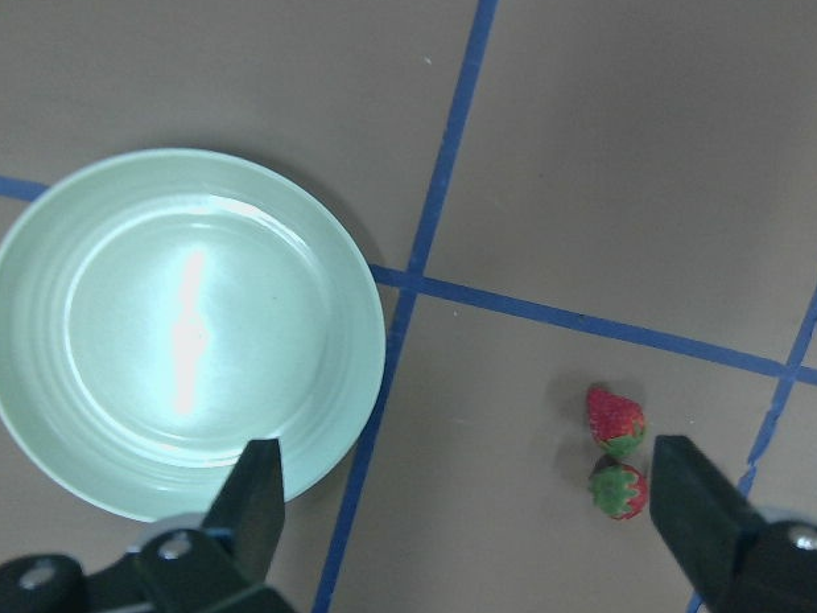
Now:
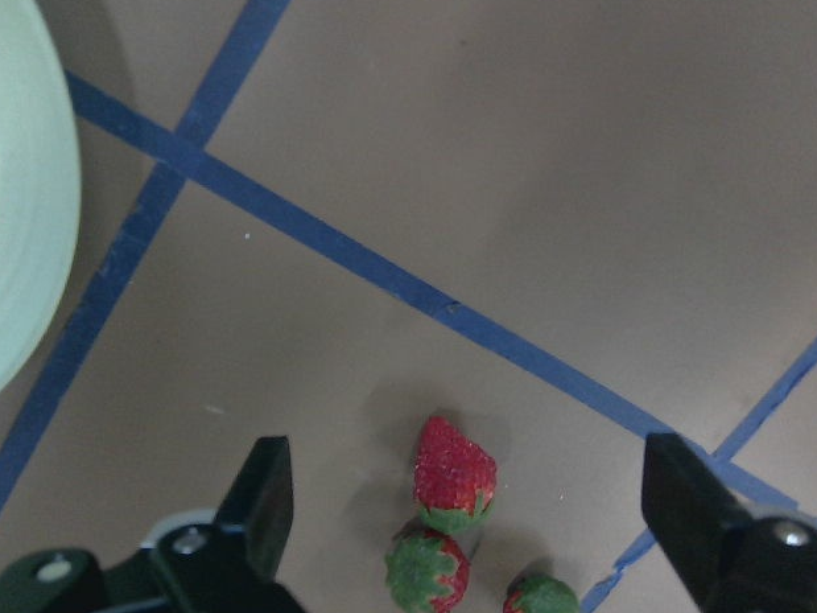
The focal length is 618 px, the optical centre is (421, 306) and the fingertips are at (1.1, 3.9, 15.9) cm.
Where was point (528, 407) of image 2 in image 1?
[648, 366]
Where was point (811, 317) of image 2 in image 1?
[813, 256]
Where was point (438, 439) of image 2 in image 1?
[598, 399]
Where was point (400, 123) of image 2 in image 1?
[521, 228]
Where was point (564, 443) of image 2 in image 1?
[680, 383]
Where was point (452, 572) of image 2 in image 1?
[634, 481]
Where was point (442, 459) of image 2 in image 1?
[605, 409]
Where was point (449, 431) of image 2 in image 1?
[603, 393]
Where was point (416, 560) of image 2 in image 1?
[609, 481]
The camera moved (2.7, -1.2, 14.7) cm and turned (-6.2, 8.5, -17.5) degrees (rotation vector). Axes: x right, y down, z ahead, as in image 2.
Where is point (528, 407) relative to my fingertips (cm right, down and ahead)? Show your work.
Same point in image 1: (648, 366)
Lens distortion: small
With the camera's turn undone = (648, 366) rotated by (6.2, -8.5, 17.5) degrees = (531, 348)
Shift in y = 348 - 407 = -59 px
Pixels from centre = 348 - 306 = 42 px
Depth = (focal length * move down - pixels from centre * move ahead) / shift = (618 * (-1.2) - 42 * 14.7) / (-59) = (-741.6 - 617.4) / (-59) = -1359 / (-59) = 23.0 cm
Right of the camera = (x - centre x) * depth / focal length = (528 - 421) * 23.0 / 618 = 4.0 cm
Down from the camera = (y - centre y) * depth / focal length = (407 - 306) * 23.0 / 618 = 3.8 cm
Offset = (right, down, depth) - fingertips = (4.0, 3.8, 23.0) - (1.1, 3.9, 15.9) = (2.9, -0.1, 7.1) cm
Would closing now pinch that exact spot? no
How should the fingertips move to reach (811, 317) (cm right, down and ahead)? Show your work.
Same point in image 1: (813, 256)
Lens distortion: small
With the camera's turn undone = (813, 256) rotated by (6.2, -8.5, 17.5) degrees = (704, 294)
Shift in x = 704 - 811 = -107 px
Pixels from centre = 704 - 421 = 283 px
Depth = (focal length * move right - pixels from centre * move ahead) / shift = (618 * 2.7 - 283 * 14.7) / (-107) = (1668.6 - 4160.1) / (-107) = -2491.5 / (-107) = 23.3 cm
Right of the camera = (x - centre x) * depth / focal length = (811 - 421) * 23.3 / 618 = 14.7 cm
Down from the camera = (y - centre y) * depth / focal length = (317 - 306) * 23.3 / 618 = 0.4 cm
Offset = (right, down, depth) - fingertips = (14.7, 0.4, 23.3) - (1.1, 3.9, 15.9) = (13.6, -3.5, 7.4) cm
Would closing now pinch that exact spot? no
